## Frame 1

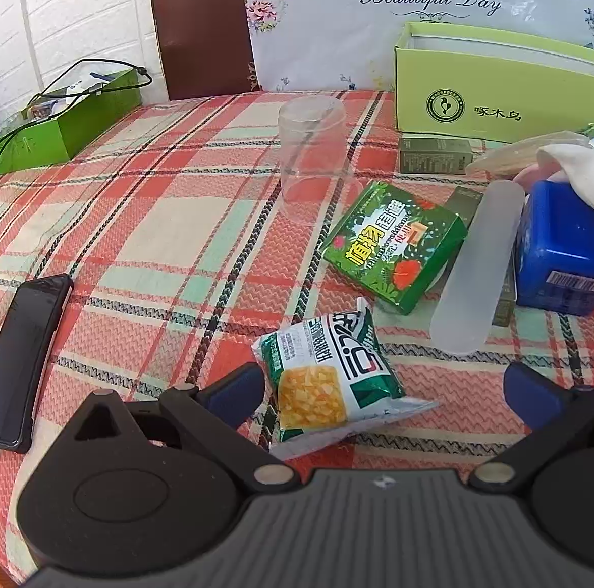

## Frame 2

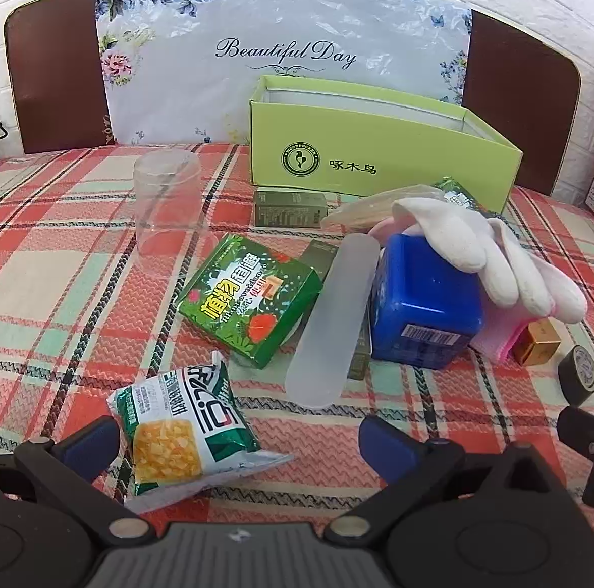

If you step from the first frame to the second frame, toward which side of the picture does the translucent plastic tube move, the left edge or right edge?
left edge
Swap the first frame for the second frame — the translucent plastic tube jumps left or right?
left
